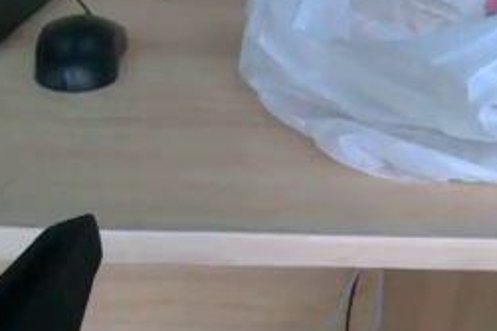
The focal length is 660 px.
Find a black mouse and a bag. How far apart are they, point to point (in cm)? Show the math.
Black mouse: pixel (82, 42), depth ≈ 40.9 cm
Bag: pixel (474, 42), depth ≈ 31.2 cm
Gap across the image ≈ 22.4 cm
Depth gap = 40.9 − 31.2 = 9.7 cm
Straight-line distance = √(gap across the image² + depth gap²) = √(22.4² + 9.7²) = 24.4 cm
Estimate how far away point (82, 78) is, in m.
0.405
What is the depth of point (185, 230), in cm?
29.4
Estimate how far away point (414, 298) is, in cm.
75.4
